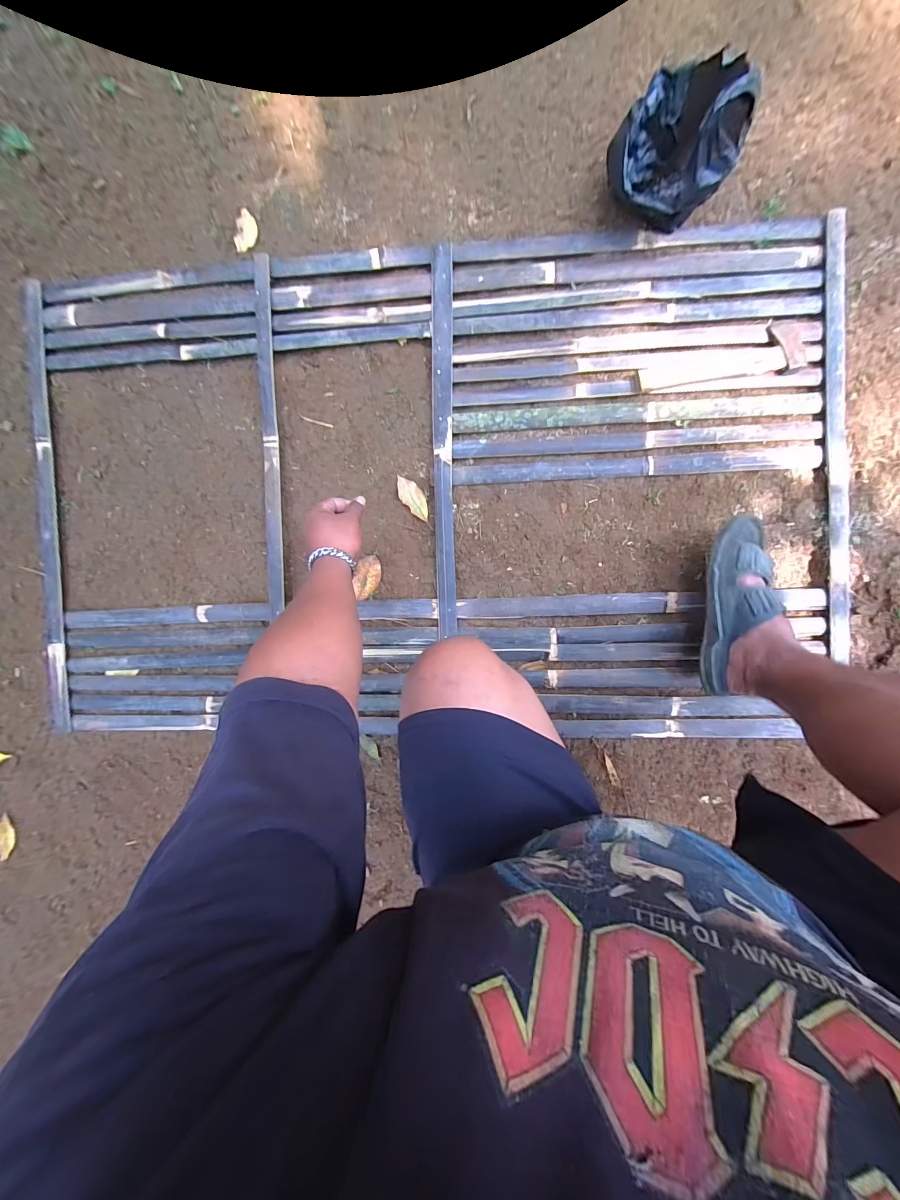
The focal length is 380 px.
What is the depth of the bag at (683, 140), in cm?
57.3
